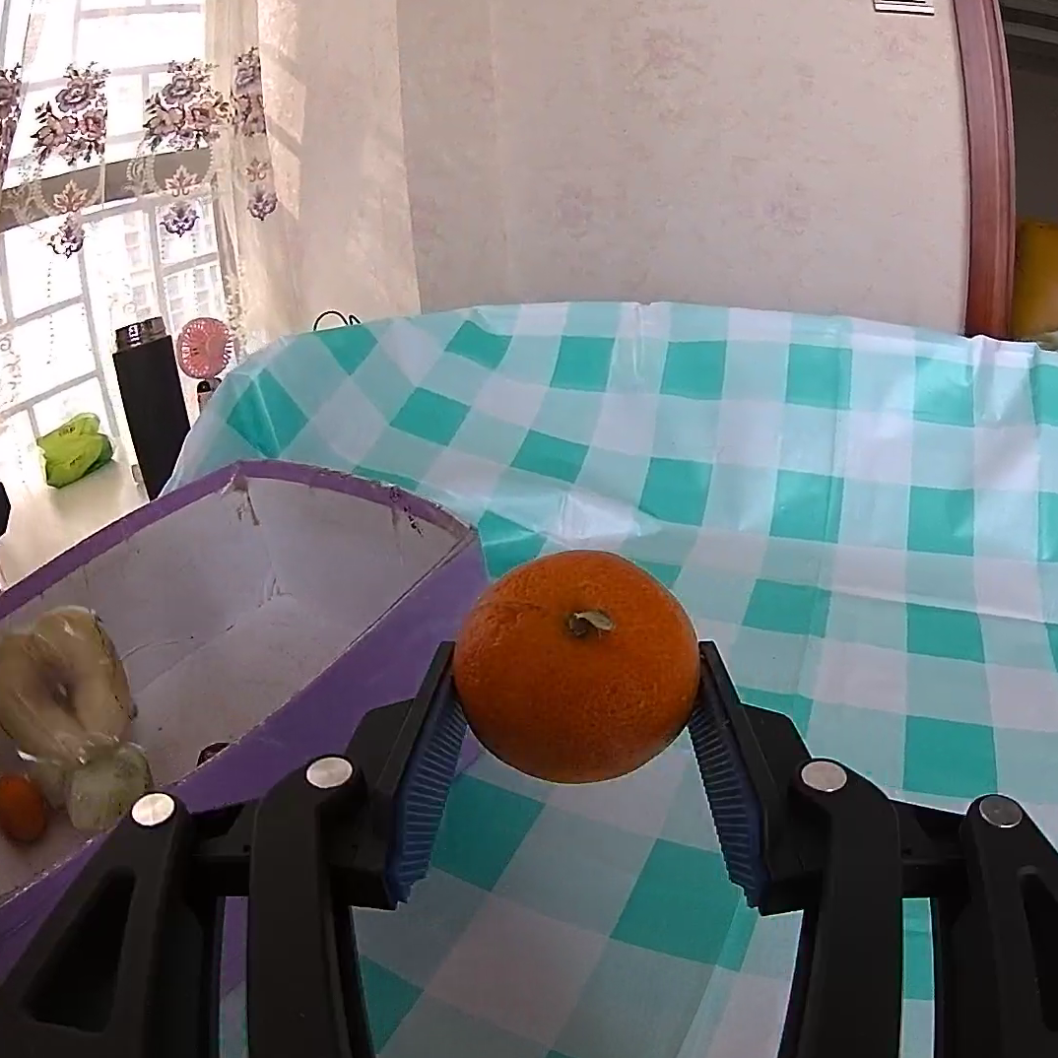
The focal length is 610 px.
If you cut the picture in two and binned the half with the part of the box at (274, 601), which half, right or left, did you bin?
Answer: left
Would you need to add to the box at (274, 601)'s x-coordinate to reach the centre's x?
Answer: yes
